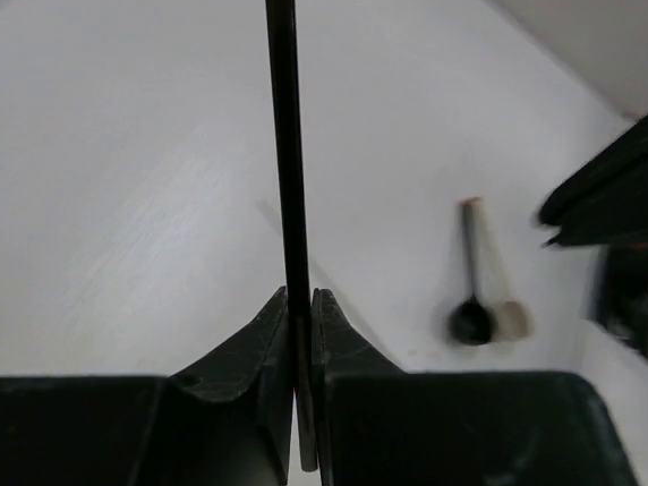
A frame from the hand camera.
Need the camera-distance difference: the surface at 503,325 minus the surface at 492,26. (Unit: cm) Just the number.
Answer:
-19.3
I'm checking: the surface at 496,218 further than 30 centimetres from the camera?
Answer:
Yes.
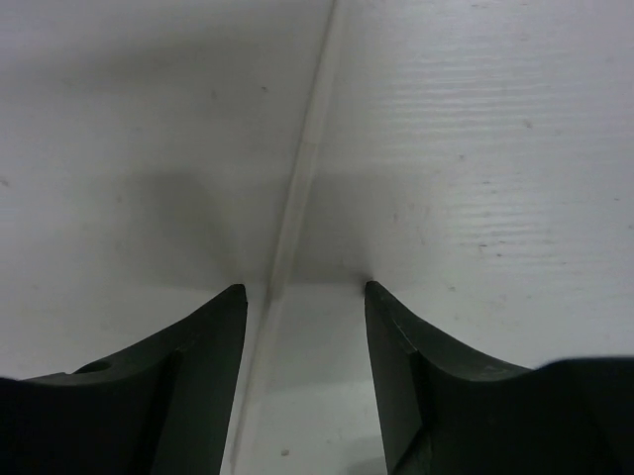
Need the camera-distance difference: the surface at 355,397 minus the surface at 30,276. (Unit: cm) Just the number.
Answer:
2.9
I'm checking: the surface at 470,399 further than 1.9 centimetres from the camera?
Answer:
Yes.
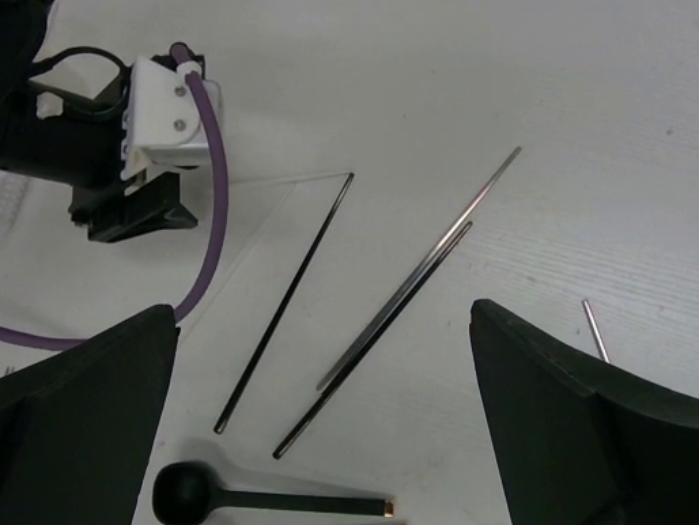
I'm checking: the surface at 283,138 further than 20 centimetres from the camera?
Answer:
Yes.
